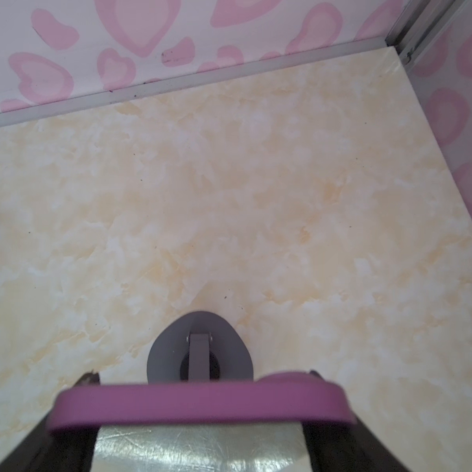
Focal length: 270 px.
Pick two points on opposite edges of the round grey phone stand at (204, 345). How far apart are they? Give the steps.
True span ≈ 7.8 cm
Endpoints: (151, 347), (244, 344)
Apparent span = √((244 − 151)² + (347 − 344)²) = 93 px
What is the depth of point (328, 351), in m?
0.22
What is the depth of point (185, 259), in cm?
24.0
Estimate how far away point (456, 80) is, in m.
0.28
